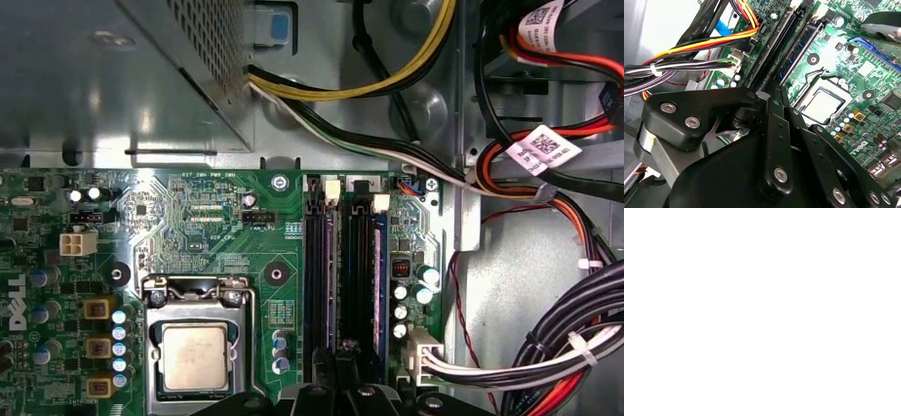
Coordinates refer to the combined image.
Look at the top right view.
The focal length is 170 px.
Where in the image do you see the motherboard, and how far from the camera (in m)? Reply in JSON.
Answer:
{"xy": [866, 69], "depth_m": 0.172}

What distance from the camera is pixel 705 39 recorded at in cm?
11.6

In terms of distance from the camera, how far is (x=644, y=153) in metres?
0.079

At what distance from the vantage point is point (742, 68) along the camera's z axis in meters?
0.171

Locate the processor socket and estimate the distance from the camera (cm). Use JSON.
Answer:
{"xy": [821, 104], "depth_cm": 18.6}

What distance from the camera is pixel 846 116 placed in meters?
0.193

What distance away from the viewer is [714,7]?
0.107 meters

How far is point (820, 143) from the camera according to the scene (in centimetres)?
9.8

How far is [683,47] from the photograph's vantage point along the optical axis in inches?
4.58

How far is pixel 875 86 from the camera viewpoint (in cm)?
18.1

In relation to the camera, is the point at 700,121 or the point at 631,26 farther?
the point at 631,26

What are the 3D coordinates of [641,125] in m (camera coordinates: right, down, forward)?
(-0.052, 0.010, 0.074)

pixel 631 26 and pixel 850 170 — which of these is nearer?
pixel 850 170

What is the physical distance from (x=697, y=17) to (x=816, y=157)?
10.6 cm

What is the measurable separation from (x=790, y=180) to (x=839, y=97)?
0.145 metres

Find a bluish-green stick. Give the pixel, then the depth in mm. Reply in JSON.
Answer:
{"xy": [801, 47], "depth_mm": 141}

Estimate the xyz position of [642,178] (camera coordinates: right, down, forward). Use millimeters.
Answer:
(-118, 76, 168)

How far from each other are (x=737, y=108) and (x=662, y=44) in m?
0.136

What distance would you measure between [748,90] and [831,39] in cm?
9.8

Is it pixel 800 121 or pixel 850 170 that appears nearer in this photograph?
pixel 850 170
